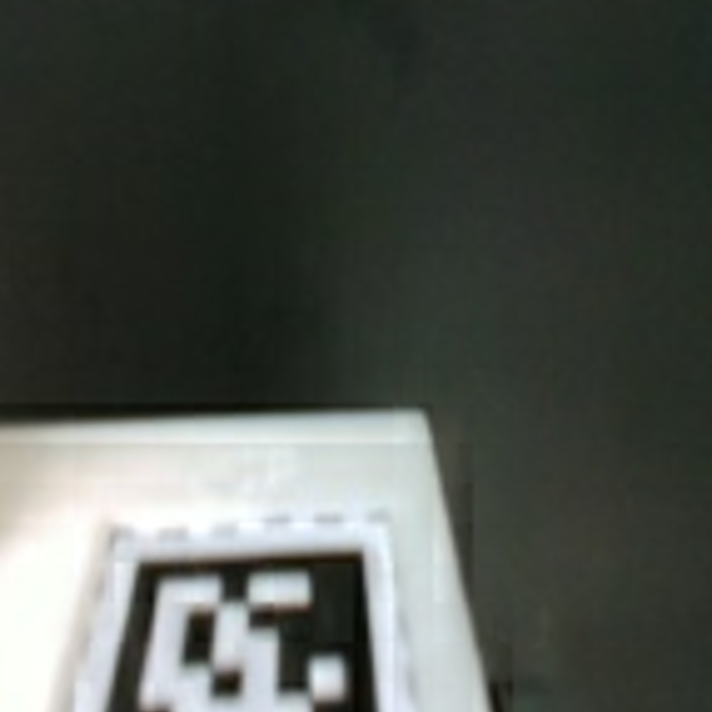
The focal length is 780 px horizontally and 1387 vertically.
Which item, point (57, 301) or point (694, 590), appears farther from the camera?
point (694, 590)

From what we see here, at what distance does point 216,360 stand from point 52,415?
0.096 feet

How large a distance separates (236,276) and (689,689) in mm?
98

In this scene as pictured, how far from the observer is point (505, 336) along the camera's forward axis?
0.14 meters

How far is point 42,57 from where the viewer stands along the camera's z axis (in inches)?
4.73

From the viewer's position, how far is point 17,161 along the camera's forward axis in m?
0.12

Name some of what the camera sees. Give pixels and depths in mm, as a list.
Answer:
- black table [356, 67]: 124 mm

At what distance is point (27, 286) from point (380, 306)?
0.06 m

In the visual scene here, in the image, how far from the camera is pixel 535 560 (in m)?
0.15

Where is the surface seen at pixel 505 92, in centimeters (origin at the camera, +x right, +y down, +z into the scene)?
(2.4, -2.4, 12.6)

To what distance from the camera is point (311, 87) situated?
12.4 centimetres

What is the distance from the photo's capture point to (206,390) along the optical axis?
13.5cm

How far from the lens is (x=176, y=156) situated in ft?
0.41

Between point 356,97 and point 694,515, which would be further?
point 694,515

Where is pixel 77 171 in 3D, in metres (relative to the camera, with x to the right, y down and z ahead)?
(-0.045, -0.017, 0.125)

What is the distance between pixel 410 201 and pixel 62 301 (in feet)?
0.19

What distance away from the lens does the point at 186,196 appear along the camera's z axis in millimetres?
127
